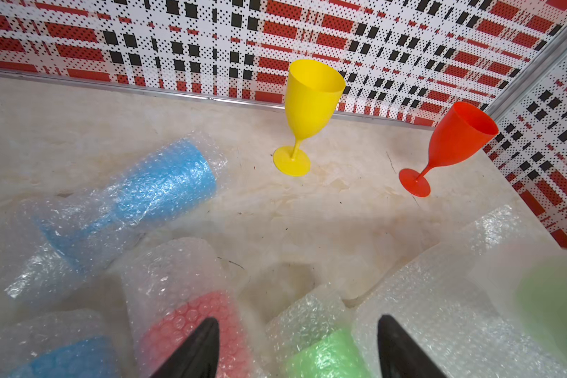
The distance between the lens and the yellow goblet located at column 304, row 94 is 13in.
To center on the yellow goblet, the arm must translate right.
